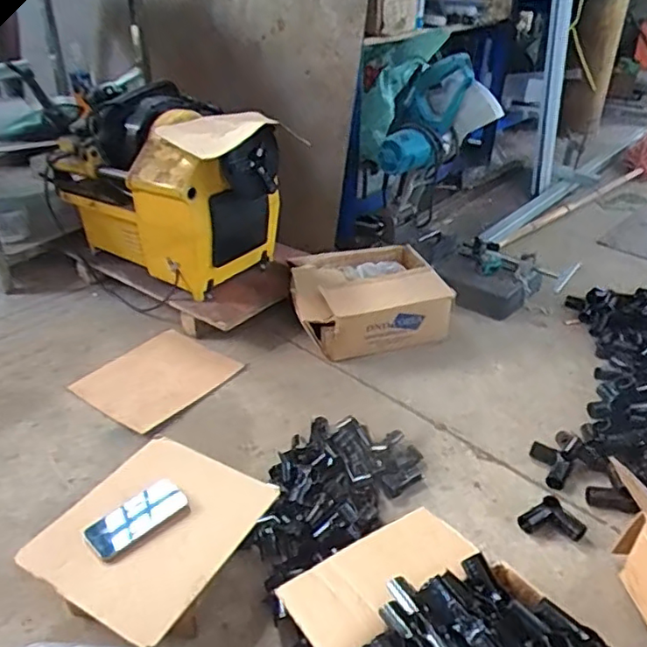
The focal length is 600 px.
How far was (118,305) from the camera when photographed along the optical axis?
67.21 inches

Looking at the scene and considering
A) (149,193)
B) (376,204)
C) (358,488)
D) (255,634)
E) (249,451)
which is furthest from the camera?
(376,204)

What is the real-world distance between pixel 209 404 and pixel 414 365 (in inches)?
18.90

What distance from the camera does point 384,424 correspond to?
4.002 feet

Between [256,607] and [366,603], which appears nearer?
[366,603]

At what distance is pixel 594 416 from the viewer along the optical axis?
1.239m

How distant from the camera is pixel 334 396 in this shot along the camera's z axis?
1.309 meters

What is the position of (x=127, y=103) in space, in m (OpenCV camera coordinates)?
(-0.546, -0.611, 1.675)

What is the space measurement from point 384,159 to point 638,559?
1199 mm

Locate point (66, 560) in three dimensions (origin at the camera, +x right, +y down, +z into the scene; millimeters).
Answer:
(-365, 336, 849)

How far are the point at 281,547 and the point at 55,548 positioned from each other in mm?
340

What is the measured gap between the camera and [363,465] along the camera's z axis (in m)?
1.108

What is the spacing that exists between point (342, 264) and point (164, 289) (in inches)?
18.80

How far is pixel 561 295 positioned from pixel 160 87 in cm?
120.0

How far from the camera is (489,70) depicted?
245.2cm

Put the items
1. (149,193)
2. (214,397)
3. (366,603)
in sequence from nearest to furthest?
(366,603) < (214,397) < (149,193)

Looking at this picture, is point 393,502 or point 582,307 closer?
point 393,502

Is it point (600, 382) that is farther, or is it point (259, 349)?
point (259, 349)

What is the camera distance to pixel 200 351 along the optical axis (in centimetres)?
150.2

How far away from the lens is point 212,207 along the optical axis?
4.687 feet

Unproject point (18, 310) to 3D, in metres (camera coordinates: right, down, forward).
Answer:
(-0.877, -0.038, 1.728)

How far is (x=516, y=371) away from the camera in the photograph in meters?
1.410

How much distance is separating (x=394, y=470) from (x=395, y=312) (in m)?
0.418
